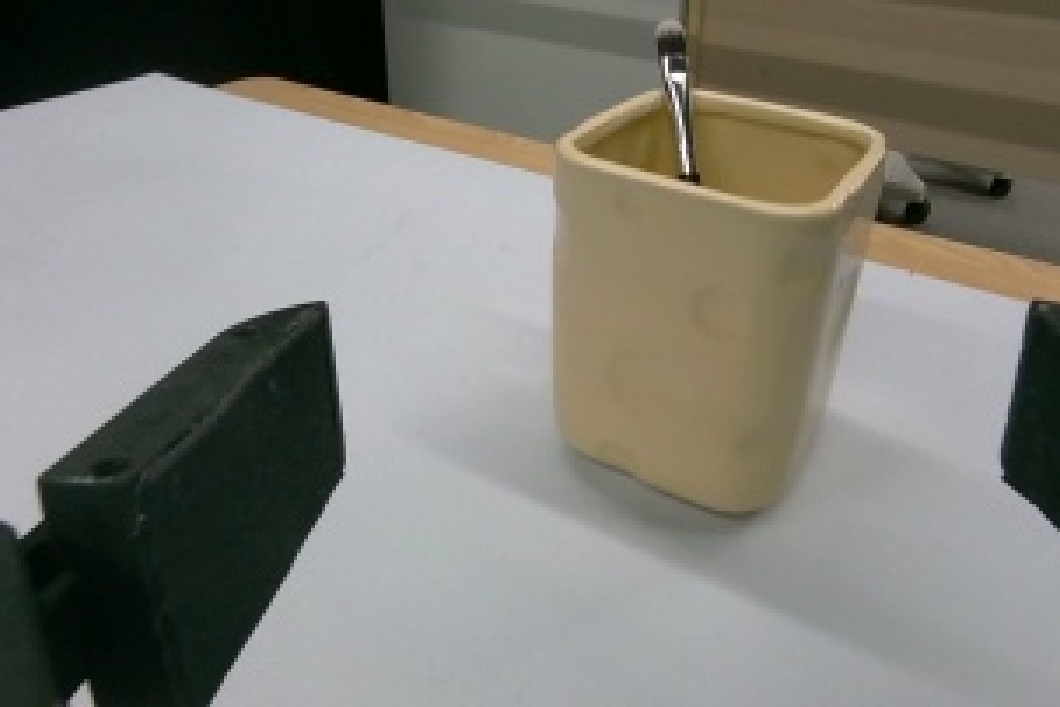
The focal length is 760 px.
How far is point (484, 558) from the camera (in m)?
0.222
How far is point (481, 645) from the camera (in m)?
0.198
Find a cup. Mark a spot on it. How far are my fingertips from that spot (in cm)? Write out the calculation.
Where the fingertips would meet: at (667, 331), depth ≈ 11.2 cm
Cup: at (711, 316), depth ≈ 19.8 cm
Ahead = object depth - fingertip depth = 19.8 - 11.2 = 8.6 cm
Right of the fingertips ≈ 1.8 cm
Down from the fingertips ≈ 0.1 cm
Distance = sqrt(ahead^2 + right^2 + down^2) = sqrt(8.6^2 + 1.8^2 + 0.1^2) = 8.8 cm
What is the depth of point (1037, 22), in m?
1.178
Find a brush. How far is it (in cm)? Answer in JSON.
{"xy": [673, 92], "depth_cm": 25.3}
